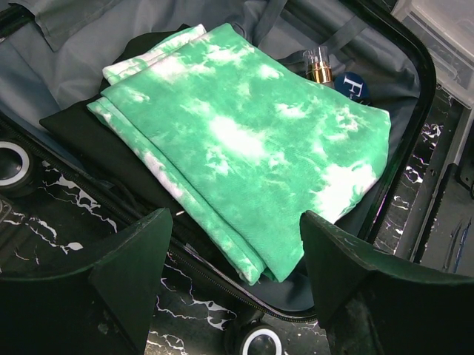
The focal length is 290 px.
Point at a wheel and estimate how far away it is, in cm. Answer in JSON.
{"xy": [257, 339], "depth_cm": 30.3}
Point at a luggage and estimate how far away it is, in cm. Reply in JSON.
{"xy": [53, 63], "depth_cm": 32.2}
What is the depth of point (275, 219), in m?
0.289
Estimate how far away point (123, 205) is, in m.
0.240
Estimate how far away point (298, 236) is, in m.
0.288
